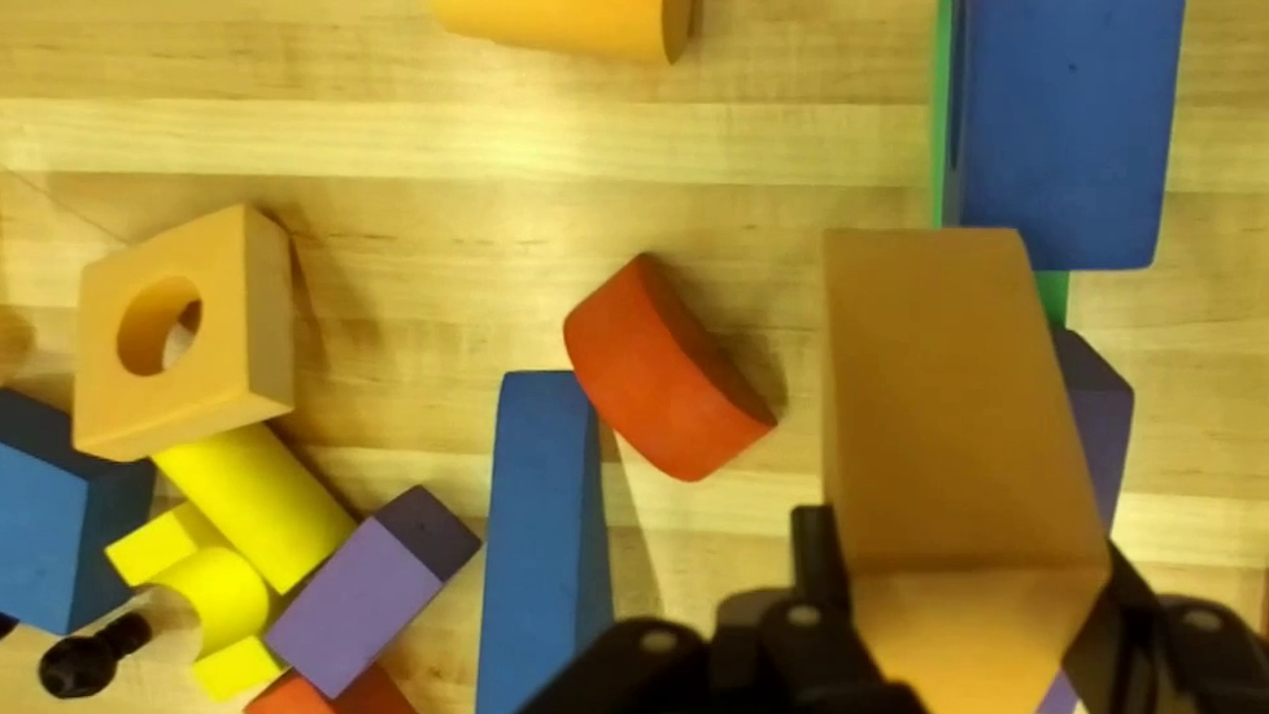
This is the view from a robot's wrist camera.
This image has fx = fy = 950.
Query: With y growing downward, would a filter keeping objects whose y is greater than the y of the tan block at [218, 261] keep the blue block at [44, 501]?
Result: yes
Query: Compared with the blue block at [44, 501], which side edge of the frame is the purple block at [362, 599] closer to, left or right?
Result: right
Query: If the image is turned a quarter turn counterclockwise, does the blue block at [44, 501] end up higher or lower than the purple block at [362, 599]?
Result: lower
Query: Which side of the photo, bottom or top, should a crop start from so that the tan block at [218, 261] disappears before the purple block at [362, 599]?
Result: top
